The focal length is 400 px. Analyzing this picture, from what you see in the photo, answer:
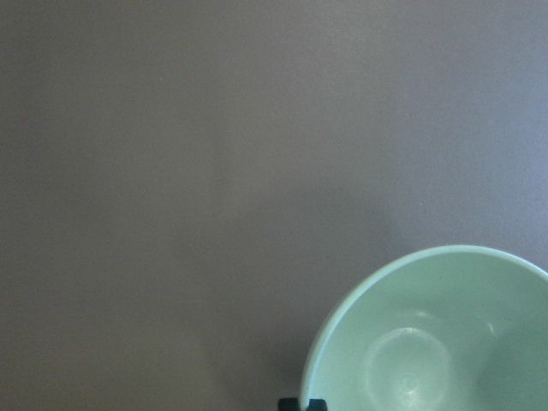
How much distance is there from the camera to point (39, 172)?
0.211 metres

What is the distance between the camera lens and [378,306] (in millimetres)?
198

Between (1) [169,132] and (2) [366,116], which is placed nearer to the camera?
(1) [169,132]

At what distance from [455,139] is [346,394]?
0.571ft

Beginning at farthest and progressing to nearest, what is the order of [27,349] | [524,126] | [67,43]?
[524,126] > [67,43] > [27,349]

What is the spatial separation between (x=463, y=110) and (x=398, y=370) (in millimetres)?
173

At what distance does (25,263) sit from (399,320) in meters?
0.195

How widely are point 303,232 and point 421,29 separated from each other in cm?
16.1

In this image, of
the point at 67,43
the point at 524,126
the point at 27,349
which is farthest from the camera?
the point at 524,126

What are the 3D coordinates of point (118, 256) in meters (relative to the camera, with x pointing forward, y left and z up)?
(0.214, 0.084, -0.026)

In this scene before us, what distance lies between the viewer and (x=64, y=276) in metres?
0.208

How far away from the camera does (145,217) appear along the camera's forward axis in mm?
219

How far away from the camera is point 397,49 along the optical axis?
262mm

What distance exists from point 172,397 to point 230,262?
0.077 meters

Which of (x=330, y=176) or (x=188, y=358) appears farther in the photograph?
(x=330, y=176)

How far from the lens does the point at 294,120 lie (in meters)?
0.243

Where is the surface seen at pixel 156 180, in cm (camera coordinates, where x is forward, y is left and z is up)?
(22.2, 6.6, 1.5)

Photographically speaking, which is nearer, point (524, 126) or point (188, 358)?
point (188, 358)

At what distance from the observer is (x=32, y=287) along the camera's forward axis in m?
0.205

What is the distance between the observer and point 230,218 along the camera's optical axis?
228 millimetres

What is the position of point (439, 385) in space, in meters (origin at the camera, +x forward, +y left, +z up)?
(0.205, -0.085, -0.092)

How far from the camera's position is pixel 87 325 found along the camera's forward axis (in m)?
0.208

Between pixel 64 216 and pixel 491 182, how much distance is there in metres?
0.262
